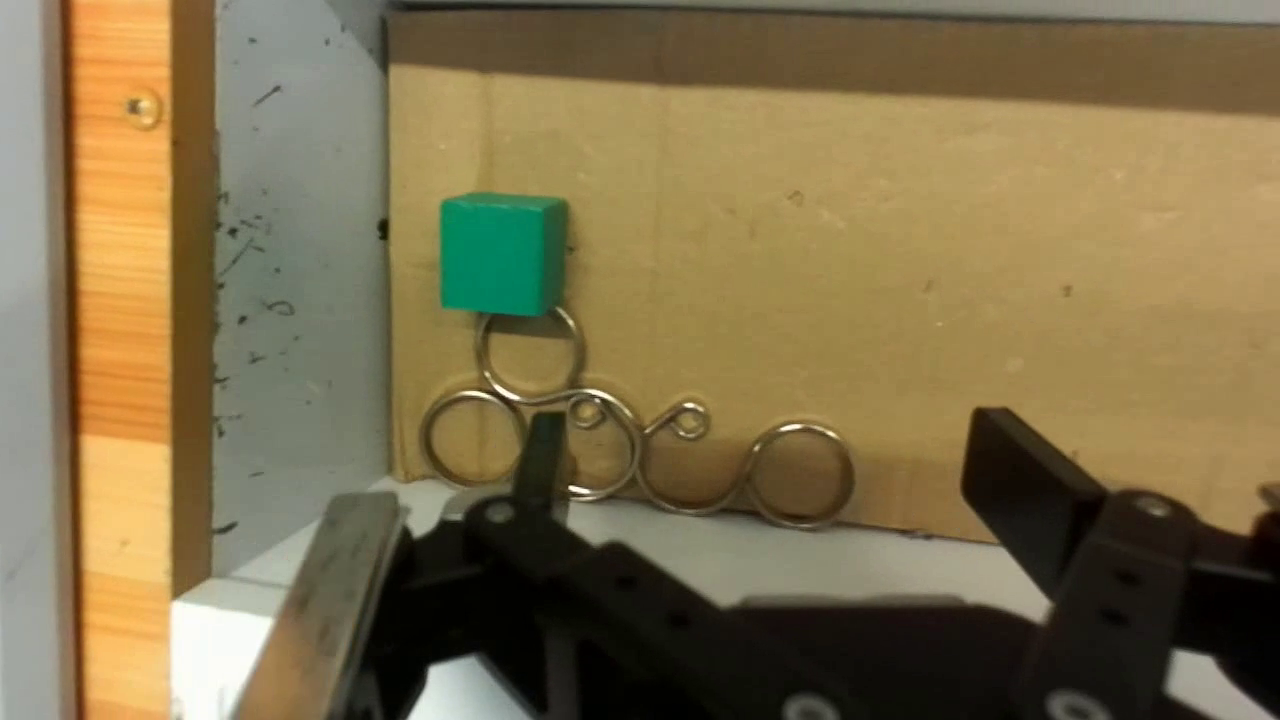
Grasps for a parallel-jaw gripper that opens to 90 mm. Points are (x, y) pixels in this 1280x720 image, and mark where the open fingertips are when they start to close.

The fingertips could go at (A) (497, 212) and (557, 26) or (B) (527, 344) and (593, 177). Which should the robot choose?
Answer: B

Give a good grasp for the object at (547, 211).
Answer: [[514, 161], [526, 339]]

